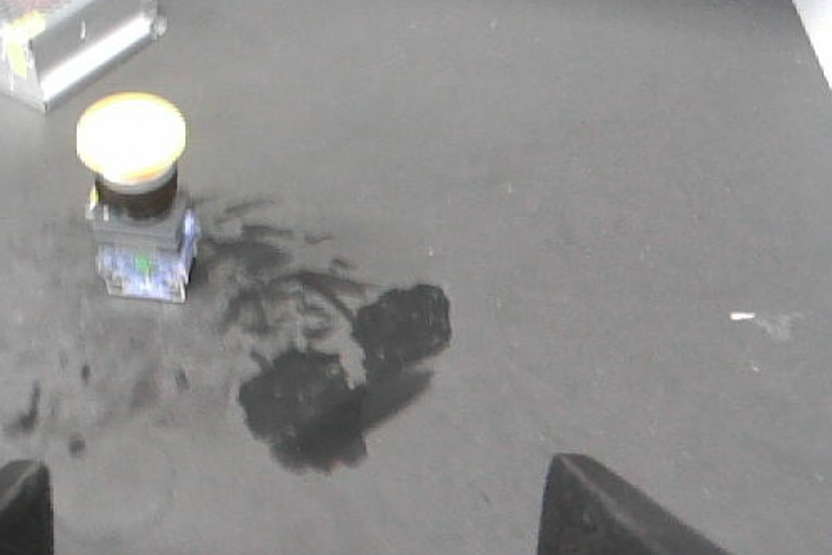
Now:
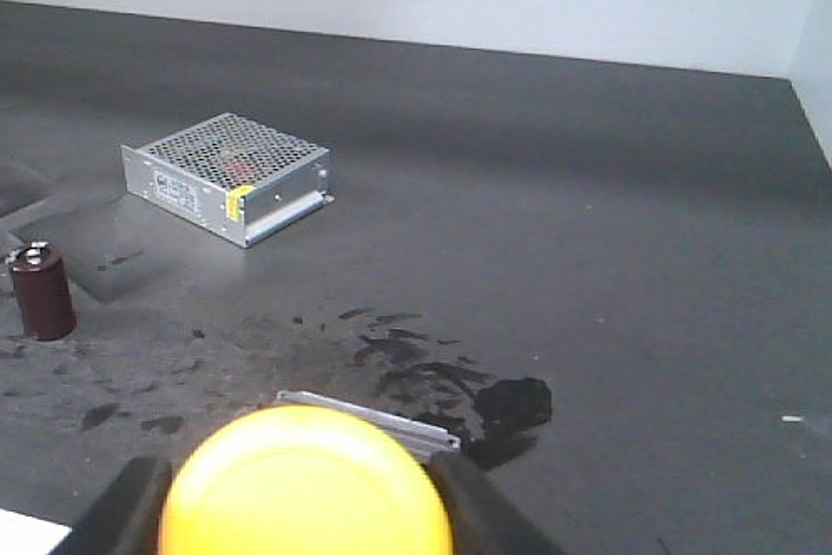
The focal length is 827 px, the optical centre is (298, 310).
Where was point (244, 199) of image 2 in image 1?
[32, 45]
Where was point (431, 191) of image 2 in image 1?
[295, 11]
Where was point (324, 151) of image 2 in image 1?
out of view
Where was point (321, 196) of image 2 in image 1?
[149, 27]
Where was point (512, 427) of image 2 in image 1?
[401, 360]
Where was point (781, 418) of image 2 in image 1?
[729, 317]
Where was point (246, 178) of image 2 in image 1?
[38, 6]
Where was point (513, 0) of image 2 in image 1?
out of view
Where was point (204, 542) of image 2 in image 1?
moved
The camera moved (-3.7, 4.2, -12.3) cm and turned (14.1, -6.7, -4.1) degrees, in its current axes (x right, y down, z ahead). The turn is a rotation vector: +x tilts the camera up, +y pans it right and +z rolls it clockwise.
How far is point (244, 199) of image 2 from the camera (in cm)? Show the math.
In image 1: (32, 45)
Lens distortion: small
Without the rotation = (32, 45) rotated by (-14.1, 6.7, 4.1) degrees = (156, 248)
Parallax in x = 156 − 244 = -88 px
Pixels from centre = 156 − 298 = -142 px
Depth = (focal length × move right − pixels from centre × move ahead) ÷ parallax = (827 × (-3.7) − (-142) × (-12.3)) ÷ (-88) = (-3059.9 − 1746.6) ÷ (-88) = -4806.5 ÷ (-88) = 54.6 cm
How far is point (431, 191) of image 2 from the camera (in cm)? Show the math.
In image 1: (295, 11)
Lens distortion: small
Without the rotation = (295, 11) rotated by (-14.1, 6.7, 4.1) degrees = (403, 229)
Parallax in y = 229 − 191 = 38 px
Pixels from centre = 229 − 310 = -81 px
Depth = (focal length × move down − pixels from centre × move ahead) ÷ parallax = (827 × 4.2 − (-81) × (-12.3)) ÷ 38 = (3473.4 − 996.3) ÷ 38 = 2477.1 ÷ 38 = 65.2 cm
